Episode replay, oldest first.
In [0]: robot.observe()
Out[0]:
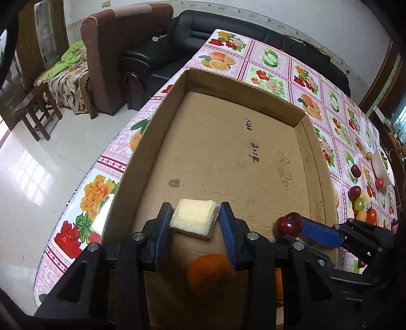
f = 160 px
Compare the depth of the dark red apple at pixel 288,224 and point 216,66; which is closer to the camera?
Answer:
The dark red apple at pixel 288,224
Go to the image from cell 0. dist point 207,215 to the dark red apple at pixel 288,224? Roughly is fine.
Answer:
79mm
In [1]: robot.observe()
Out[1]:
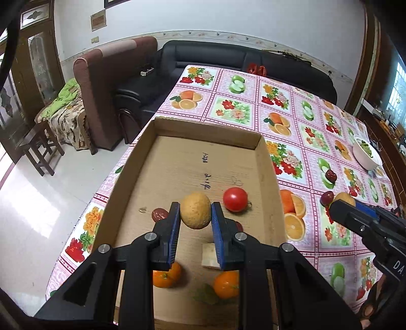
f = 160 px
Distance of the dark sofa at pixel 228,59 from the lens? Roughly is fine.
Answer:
1137mm
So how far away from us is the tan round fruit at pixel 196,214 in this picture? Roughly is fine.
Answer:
108mm
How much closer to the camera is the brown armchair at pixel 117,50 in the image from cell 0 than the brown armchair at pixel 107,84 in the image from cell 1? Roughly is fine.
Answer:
151mm
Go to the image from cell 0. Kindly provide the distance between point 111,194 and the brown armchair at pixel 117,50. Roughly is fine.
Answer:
1216mm
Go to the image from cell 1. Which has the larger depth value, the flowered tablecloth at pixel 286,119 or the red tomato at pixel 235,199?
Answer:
The flowered tablecloth
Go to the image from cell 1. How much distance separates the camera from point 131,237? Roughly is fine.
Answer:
169mm
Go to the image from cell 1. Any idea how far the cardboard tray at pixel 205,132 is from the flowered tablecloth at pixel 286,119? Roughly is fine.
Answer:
261mm
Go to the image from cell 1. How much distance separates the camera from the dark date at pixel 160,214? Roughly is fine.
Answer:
174mm
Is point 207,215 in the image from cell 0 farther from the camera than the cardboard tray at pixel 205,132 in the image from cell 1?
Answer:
No
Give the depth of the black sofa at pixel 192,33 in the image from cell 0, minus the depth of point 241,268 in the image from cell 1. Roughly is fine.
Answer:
959mm
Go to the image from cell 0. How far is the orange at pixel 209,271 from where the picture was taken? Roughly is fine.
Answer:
85mm
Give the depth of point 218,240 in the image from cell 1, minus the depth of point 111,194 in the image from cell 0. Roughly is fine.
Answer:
-47mm
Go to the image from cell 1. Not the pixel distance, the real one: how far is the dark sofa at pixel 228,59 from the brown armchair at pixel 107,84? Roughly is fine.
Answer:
1057mm
